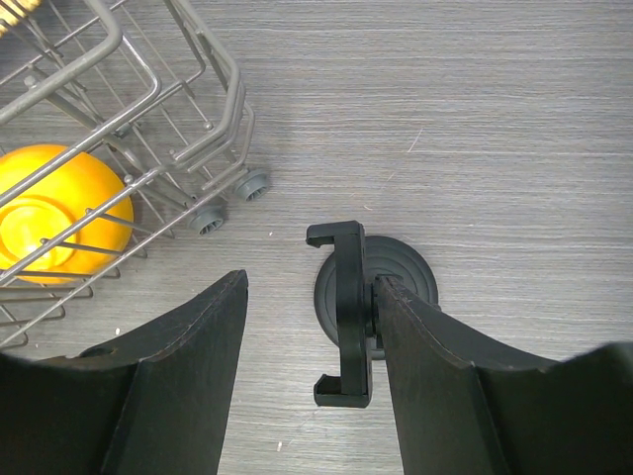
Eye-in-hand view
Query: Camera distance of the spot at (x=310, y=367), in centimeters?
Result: 35.5 centimeters
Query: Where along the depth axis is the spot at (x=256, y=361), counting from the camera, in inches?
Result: 14.1 inches
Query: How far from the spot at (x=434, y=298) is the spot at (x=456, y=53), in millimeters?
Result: 242 millimeters
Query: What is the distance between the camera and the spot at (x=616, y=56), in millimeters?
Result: 375 millimeters
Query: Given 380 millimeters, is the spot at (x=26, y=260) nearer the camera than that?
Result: Yes
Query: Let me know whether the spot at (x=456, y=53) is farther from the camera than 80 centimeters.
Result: No
